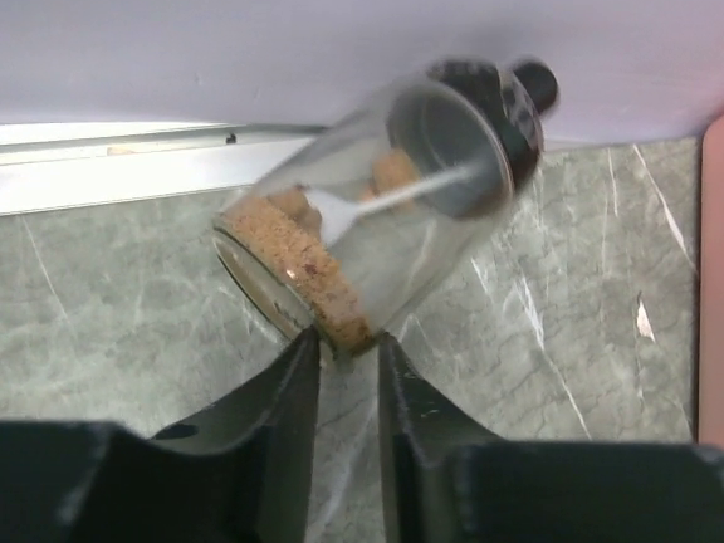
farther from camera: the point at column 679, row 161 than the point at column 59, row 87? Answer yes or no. Yes
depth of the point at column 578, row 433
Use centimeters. 20.3 centimetres
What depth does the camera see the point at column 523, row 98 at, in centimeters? 17.2 centimetres
